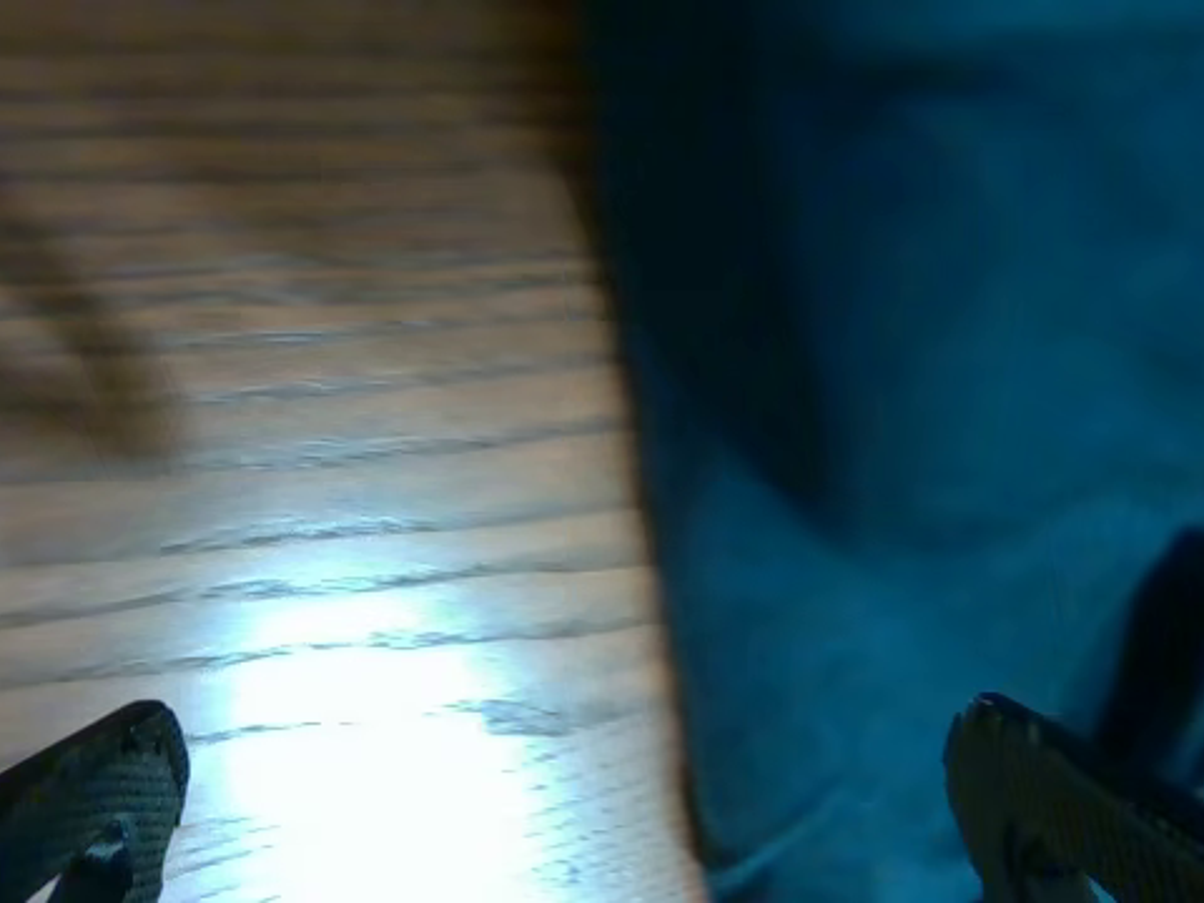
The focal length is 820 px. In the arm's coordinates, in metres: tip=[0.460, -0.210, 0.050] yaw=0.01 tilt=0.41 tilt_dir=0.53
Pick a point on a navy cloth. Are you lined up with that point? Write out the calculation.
Navy cloth: at (982, 216)
Where the gripper would land: (454, 567)
Error right in the picture ≈ 0.106 m
Error up in the picture ≈ 0.062 m
Picture right, in the arm's axes = (cos(yaw), sin(yaw)) = (cos(0.01), sin(0.01)) = (1.000, 0.010)
Picture up, in the arm's axes = (-sin(yaw), cos(yaw)) = (-0.010, 1.000)
Move = error right · picture right + error up · picture up = 0.106 · (1.000, 0.010) + 0.062 · (-0.010, 1.000) = (0.105, 0.063) m
Goal = tip + move = (0.460, -0.210) + (0.105, 0.063) = (0.565, -0.147) m
Distance to move = √(0.105² + 0.063²) = 0.122 m
Lined up (within 0.02 m)? 0.122 ≥ 0.02, so no
